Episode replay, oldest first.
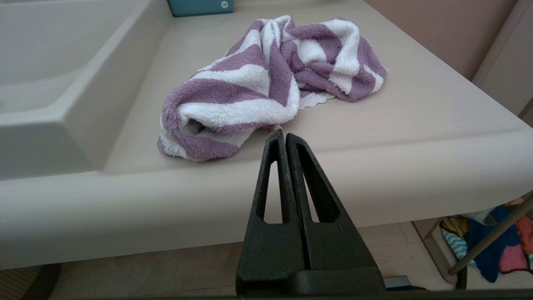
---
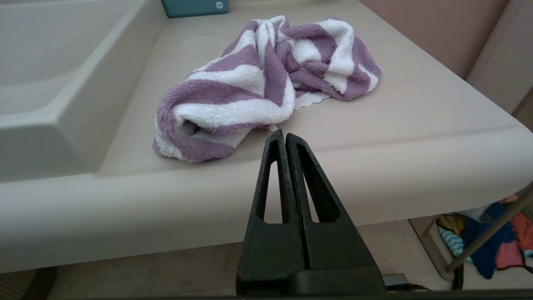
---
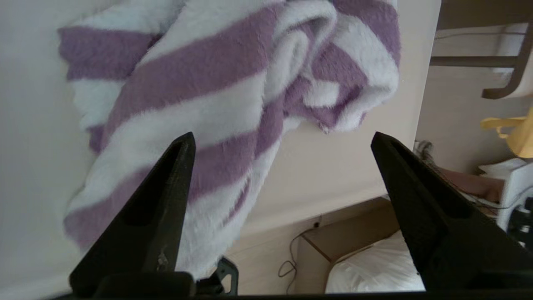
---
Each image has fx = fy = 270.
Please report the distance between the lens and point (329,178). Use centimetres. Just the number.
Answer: 25.3
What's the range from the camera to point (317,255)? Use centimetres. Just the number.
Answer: 123.3
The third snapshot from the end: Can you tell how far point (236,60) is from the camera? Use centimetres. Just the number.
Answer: 21.2
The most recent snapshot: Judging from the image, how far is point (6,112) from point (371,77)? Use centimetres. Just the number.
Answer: 19.6
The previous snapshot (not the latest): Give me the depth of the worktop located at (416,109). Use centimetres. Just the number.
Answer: 26.4
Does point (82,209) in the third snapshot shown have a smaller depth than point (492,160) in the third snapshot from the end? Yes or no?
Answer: Yes.
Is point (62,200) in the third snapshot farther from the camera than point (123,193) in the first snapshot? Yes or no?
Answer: No.
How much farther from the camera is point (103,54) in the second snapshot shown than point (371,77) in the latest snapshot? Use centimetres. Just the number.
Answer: 9.8
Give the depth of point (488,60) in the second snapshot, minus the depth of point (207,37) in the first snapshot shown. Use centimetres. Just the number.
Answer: 13.3
